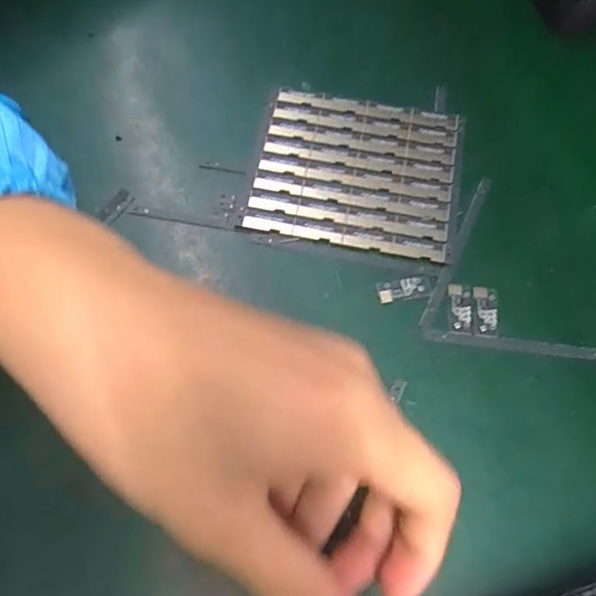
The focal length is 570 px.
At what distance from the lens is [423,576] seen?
18.9 centimetres

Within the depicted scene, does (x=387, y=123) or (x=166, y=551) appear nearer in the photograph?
(x=166, y=551)

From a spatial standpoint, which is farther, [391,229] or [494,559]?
[391,229]

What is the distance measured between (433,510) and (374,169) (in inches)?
7.29

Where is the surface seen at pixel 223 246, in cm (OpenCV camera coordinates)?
(-3.7, -2.6, 28.6)

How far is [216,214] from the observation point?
0.955 ft

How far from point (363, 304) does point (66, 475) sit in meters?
0.15

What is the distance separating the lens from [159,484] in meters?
0.16

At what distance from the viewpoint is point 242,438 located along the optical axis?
155 millimetres

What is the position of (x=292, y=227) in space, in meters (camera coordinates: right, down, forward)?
(-0.003, -0.036, 0.287)

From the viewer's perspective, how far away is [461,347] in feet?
0.88

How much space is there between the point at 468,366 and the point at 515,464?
0.05m

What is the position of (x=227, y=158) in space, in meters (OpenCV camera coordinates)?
(-0.037, -0.075, 0.305)

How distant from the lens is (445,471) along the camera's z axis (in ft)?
0.58

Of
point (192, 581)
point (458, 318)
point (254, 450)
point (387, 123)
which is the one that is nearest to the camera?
point (254, 450)

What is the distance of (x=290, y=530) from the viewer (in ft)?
0.55

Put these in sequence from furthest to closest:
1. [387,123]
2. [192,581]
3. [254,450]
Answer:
[387,123], [192,581], [254,450]

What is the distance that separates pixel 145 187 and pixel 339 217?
10.2 cm

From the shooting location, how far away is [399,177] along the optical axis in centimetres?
30.3

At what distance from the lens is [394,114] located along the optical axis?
319 mm

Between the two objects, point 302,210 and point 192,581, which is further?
point 302,210

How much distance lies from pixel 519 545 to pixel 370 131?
21.7 centimetres

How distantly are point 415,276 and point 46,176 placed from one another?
0.17 m
